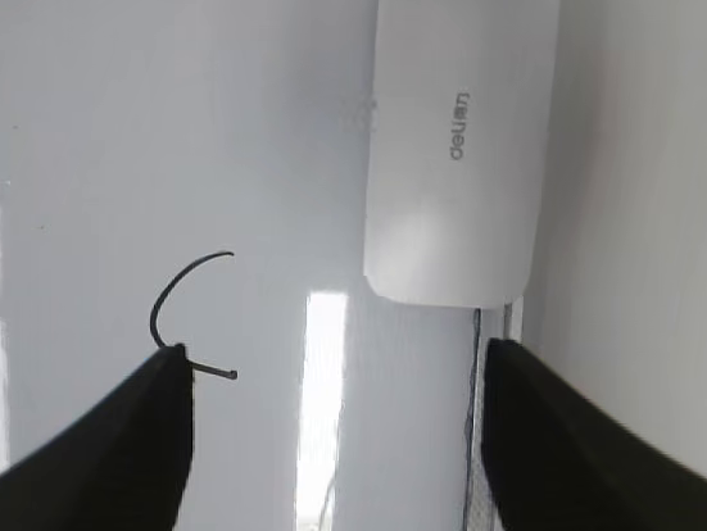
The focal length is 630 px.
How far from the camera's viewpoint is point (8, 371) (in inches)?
11.00

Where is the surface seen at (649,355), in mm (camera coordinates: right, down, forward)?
(125, 38, 270)

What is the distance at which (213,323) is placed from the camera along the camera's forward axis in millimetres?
270

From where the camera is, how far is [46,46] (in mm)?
253

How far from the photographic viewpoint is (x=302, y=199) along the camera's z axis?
0.849 feet

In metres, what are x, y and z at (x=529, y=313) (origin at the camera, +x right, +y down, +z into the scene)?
(0.075, 0.020, 0.270)

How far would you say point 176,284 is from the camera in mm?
268

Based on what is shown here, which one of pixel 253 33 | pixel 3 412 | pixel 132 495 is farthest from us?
pixel 3 412

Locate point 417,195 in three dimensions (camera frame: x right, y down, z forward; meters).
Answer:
(0.023, -0.025, 0.225)

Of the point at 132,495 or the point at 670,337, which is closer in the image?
the point at 132,495

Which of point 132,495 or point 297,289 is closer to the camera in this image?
point 132,495

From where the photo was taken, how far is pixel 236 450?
0.279m

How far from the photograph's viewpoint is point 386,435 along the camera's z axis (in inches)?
10.81

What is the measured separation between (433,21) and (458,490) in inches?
7.57

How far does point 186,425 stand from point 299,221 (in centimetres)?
15.4

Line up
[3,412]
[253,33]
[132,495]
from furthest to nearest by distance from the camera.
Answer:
1. [3,412]
2. [253,33]
3. [132,495]

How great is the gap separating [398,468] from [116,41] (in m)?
0.214

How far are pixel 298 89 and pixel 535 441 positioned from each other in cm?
19.1

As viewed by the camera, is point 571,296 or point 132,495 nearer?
point 132,495

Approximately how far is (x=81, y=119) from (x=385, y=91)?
0.424 feet

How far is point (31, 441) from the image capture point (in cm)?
28.4

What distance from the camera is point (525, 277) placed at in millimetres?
233

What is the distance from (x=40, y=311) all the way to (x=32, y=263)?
21 millimetres
